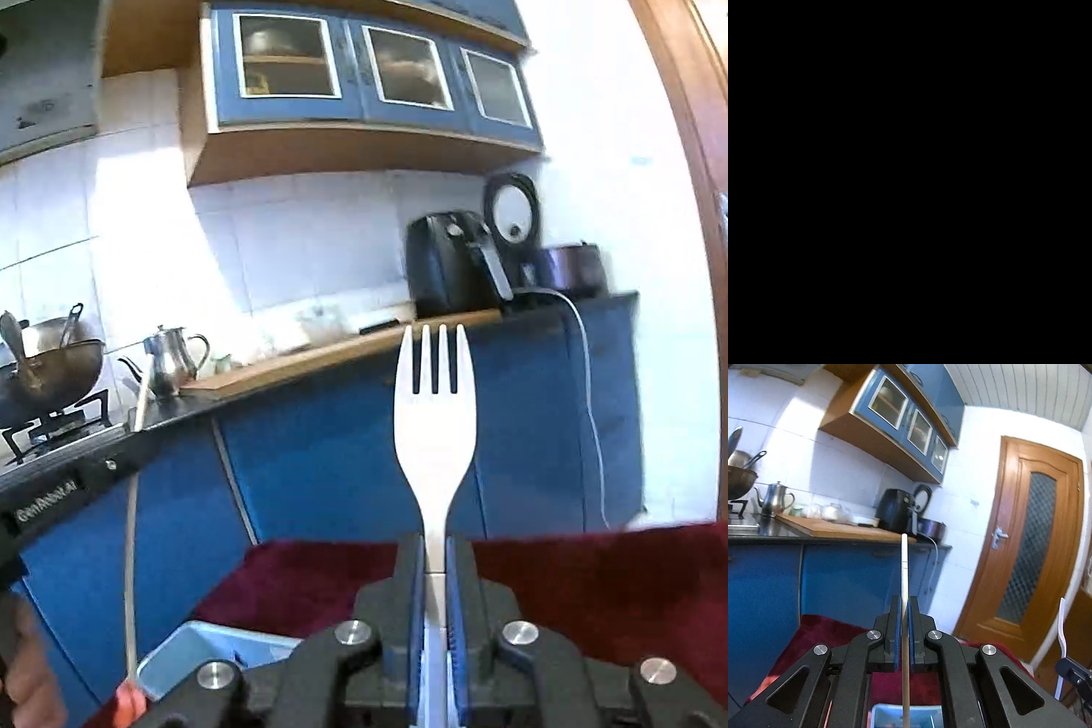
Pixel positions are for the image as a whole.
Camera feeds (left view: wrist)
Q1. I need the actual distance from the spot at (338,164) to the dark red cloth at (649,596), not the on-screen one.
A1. 127.5 centimetres

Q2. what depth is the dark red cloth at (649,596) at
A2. 26.8 centimetres

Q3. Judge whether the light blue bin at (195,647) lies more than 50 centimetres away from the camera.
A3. no

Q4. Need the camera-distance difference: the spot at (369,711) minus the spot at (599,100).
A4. -106.8 centimetres

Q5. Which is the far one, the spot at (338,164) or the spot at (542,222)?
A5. the spot at (542,222)

